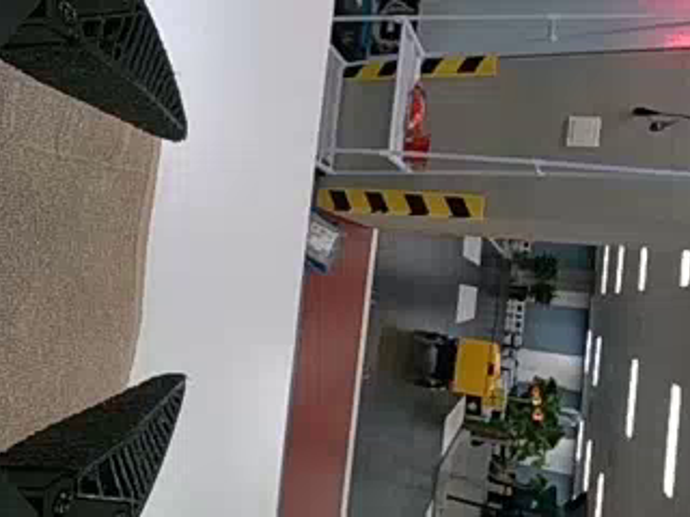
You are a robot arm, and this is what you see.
Please report the distance between the lens and pixel (546, 147). (in m) Digits only.
=> 1.87
checking depth order, pixel (606, 201) or pixel (374, 395) nearer the camera?
=> pixel (606, 201)
Depth-wise, pixel (544, 416) or pixel (361, 401): which comes first?
=> pixel (361, 401)
How far is pixel (546, 147) located from pixel (632, 100) (m)? Digits only.
=> 0.36
What's the depth of pixel (632, 100) in this frame (m)? Digits only.
=> 1.75
